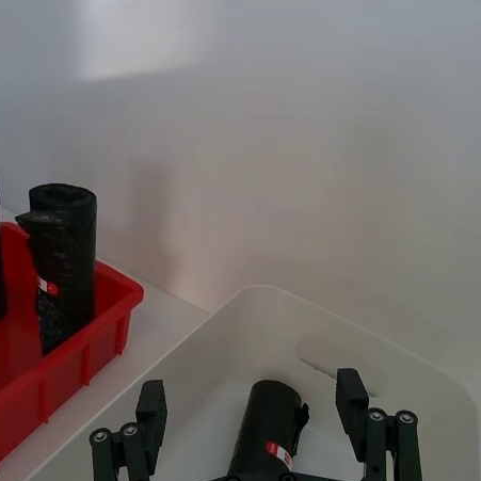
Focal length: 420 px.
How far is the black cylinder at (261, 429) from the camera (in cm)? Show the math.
Real span ≈ 4.8 cm
Opposite edges: (242, 424), (298, 440)
Span in the image = sqrt((298 - 242)^2 + (440 - 424)^2) = 58 px
Depth = focal length * real span / span in the image = 420 * 4.8 / 58 = 34.8 cm
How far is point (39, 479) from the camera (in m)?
0.188
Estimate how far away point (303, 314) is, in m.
0.353
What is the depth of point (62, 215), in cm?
29.7
